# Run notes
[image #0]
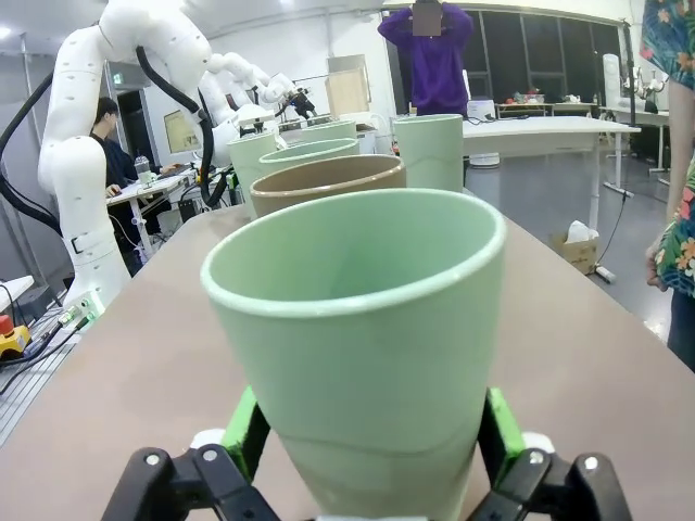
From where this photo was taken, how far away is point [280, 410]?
Point [280, 410] sits about 80 millimetres away.

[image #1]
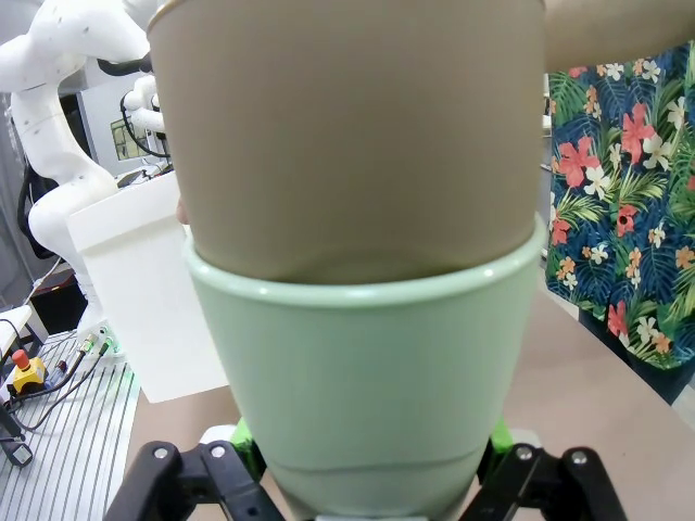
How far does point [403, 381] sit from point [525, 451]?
roughly 53 millimetres

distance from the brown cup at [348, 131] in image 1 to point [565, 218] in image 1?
Roughly 631 millimetres.

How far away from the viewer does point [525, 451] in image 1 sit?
Point [525, 451] in image 1 sits about 91 millimetres away.

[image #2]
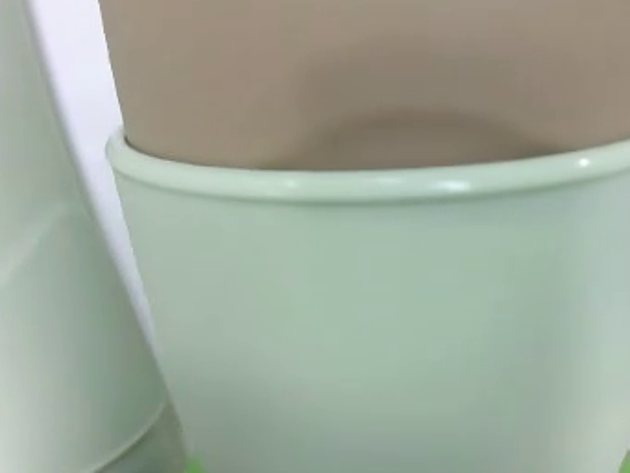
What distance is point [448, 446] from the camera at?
65 millimetres, roughly.

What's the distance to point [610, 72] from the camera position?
Point [610, 72] sits about 53 millimetres away.

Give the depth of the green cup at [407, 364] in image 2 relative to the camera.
That's 60 millimetres.

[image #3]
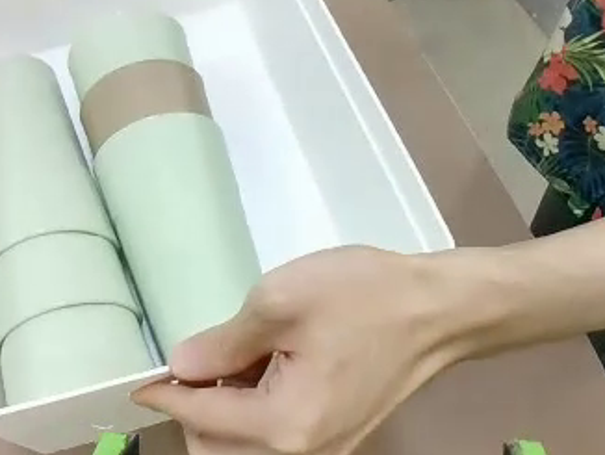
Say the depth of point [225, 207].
Close to 370 millimetres.

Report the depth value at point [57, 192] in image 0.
Approximately 604 millimetres.

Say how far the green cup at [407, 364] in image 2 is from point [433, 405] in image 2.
About 6 millimetres apart.

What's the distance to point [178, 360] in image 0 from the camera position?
Somewhere near 354 millimetres.

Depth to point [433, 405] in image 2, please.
Point [433, 405] in image 2 sits about 62 millimetres away.

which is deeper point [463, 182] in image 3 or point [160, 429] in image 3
Point [463, 182] in image 3 is further away.

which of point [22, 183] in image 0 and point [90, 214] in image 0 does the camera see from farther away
The more distant is point [22, 183] in image 0.

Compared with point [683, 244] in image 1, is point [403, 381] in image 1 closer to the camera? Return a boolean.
True

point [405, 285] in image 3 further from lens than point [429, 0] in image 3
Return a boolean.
False

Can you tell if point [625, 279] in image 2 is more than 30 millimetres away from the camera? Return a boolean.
True

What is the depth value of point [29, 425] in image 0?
The camera is 272 millimetres from point [29, 425] in image 0.

